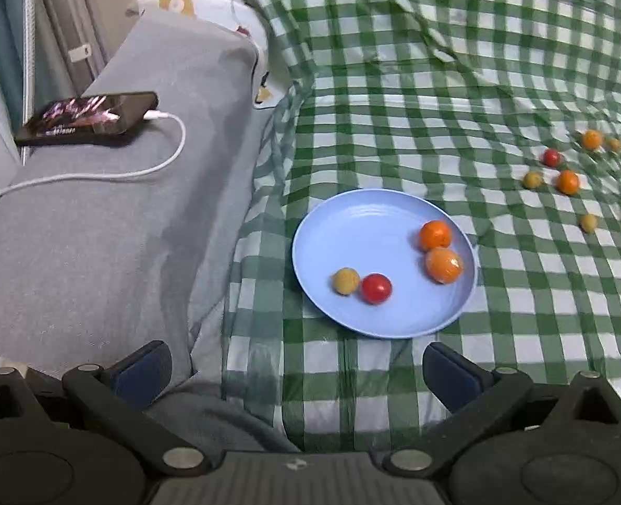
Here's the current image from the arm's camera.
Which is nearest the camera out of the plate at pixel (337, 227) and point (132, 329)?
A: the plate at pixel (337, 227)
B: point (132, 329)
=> B
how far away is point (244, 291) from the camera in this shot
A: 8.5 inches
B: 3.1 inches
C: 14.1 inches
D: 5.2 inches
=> C
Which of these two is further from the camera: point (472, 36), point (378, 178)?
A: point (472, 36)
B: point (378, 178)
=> A
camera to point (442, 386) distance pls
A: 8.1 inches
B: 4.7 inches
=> B
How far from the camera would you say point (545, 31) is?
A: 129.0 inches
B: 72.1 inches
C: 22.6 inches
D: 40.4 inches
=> C
